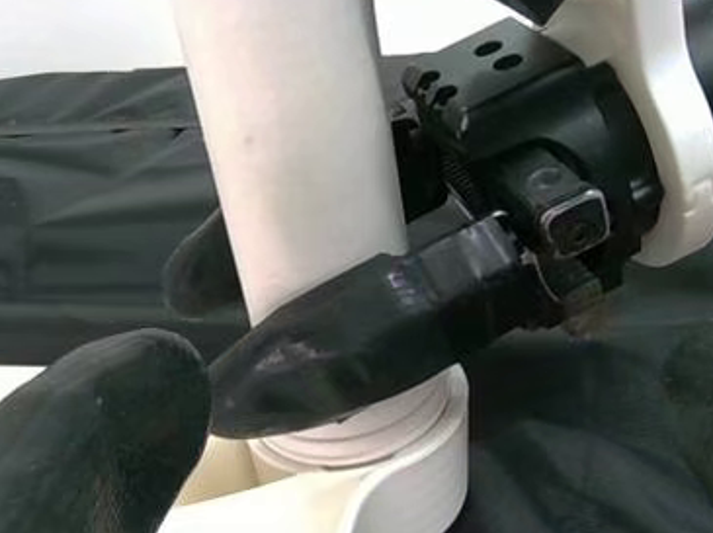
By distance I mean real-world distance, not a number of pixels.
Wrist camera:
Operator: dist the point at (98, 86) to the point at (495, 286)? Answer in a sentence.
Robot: The distance separating the point at (98, 86) and the point at (495, 286) is roughly 463 mm.
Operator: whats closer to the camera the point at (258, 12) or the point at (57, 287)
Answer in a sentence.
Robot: Comparing the point at (258, 12) with the point at (57, 287), the nearer to the camera is the point at (258, 12).
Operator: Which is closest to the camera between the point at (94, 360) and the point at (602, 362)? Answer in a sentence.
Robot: Out of the point at (94, 360) and the point at (602, 362), closest to the camera is the point at (94, 360).
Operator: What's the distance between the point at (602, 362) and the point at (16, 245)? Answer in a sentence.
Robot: The real-world distance between the point at (602, 362) and the point at (16, 245) is approximately 257 mm.
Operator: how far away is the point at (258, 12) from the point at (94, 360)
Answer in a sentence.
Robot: A string stretched from the point at (94, 360) to the point at (258, 12) would measure 85 mm.
